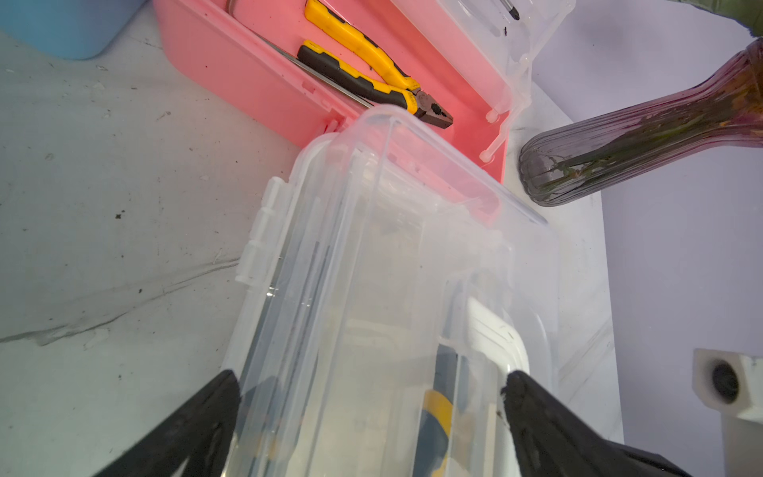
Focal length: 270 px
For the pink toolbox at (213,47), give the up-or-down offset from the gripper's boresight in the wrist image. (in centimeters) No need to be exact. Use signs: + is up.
11
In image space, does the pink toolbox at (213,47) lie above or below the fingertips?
above
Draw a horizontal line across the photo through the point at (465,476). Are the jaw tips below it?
no
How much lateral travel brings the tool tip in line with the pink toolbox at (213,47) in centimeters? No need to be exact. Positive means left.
9
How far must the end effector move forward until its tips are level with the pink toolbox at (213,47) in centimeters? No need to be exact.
11
